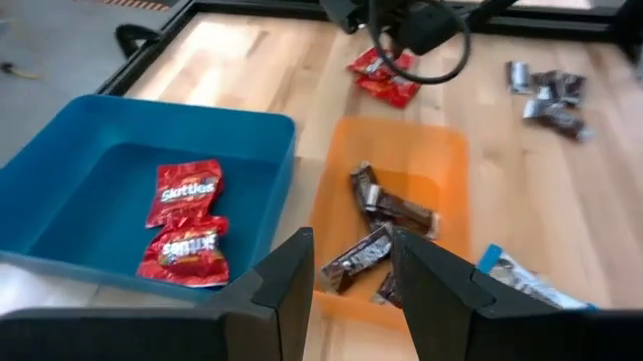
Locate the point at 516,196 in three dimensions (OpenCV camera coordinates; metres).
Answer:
(0.206, 0.013, 0.346)

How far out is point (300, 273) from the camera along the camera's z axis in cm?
7.5

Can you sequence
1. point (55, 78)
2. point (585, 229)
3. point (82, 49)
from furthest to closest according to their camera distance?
1. point (82, 49)
2. point (55, 78)
3. point (585, 229)

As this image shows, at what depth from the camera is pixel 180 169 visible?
0.358m

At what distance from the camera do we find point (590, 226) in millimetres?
322

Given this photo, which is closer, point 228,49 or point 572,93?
point 572,93

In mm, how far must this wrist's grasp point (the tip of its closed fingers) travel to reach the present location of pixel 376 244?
195

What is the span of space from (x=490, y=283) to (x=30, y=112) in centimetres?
241.0

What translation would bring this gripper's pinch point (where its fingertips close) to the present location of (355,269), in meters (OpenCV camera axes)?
(0.017, 0.056, 0.175)

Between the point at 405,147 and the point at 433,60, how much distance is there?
0.233m

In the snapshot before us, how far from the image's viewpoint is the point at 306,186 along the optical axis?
0.360m

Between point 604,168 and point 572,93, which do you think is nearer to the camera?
point 604,168

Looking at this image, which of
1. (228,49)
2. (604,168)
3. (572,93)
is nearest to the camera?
(604,168)

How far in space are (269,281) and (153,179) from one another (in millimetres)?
352

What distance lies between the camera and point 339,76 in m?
0.479

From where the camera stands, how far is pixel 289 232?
326 millimetres

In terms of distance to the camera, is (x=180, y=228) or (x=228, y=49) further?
(x=228, y=49)

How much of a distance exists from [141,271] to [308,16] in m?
0.497

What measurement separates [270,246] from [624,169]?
0.400 metres

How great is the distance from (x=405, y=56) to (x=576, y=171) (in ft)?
0.910

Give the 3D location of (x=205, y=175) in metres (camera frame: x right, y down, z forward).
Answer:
(-0.128, -0.008, 0.350)

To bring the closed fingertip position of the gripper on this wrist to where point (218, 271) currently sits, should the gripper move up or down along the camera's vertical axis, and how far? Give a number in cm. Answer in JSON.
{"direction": "down", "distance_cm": 5.9}

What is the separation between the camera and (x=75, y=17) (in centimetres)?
243.1

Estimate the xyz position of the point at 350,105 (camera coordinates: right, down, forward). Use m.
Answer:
(0.035, -0.105, 0.440)

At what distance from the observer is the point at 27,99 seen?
1.841 meters

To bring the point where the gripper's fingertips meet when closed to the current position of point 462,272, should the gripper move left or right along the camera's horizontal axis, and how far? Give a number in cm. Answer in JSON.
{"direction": "right", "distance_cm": 2.1}

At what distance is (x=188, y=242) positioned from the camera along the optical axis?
0.297 meters
